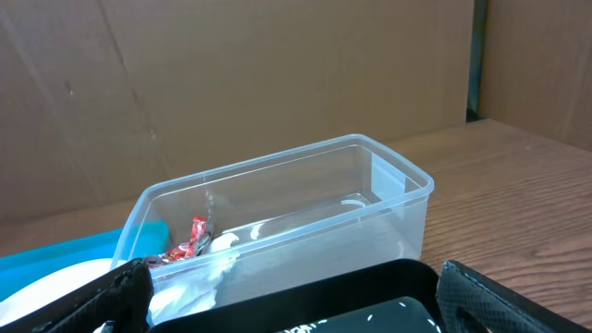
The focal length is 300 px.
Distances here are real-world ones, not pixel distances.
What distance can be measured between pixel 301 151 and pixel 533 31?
47.4 centimetres

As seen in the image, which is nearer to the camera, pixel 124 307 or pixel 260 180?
pixel 124 307

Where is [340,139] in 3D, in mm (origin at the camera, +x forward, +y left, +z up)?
(440, -70, 38)

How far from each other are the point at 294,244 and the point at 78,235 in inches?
17.75

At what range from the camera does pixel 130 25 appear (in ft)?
1.608

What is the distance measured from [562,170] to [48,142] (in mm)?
856

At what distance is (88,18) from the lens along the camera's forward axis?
1.562ft

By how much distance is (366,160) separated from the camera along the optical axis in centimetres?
43.3

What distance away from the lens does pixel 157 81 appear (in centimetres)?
53.2

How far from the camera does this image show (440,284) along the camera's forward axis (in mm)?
93

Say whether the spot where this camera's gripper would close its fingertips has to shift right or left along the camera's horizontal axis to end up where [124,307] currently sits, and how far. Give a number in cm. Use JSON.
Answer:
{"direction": "left", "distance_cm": 4.6}

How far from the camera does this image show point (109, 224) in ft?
1.743

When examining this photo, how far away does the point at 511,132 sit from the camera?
59.0 cm

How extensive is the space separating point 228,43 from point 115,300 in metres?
0.520

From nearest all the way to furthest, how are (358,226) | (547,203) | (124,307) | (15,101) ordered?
(124,307)
(358,226)
(547,203)
(15,101)

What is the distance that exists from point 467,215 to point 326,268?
0.729 feet

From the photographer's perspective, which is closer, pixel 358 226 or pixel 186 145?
pixel 358 226

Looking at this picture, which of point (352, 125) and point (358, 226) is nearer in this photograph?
point (358, 226)

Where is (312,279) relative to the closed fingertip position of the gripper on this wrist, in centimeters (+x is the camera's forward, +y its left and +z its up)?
(20.1, -1.9, -7.8)

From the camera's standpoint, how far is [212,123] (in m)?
0.580

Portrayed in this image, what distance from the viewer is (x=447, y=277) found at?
3.51 inches

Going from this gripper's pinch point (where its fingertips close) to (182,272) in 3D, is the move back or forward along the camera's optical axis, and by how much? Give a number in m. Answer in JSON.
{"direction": "forward", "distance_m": 0.159}

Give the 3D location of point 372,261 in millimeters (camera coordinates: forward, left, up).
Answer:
(307, -81, -98)

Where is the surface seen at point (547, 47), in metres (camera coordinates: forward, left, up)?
(0.510, -0.436, 0.202)

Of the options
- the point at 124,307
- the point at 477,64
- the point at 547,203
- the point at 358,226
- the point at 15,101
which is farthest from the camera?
the point at 477,64

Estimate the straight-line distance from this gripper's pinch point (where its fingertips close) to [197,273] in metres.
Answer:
0.193

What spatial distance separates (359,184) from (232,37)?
0.334 meters
